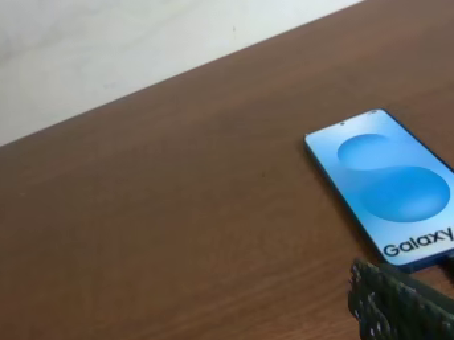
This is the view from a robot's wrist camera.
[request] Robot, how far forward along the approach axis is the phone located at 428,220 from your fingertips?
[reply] 14.9cm
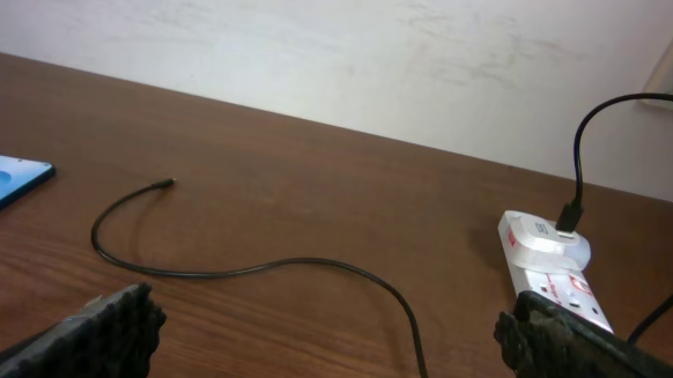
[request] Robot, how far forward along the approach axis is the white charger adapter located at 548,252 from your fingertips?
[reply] 20.6cm
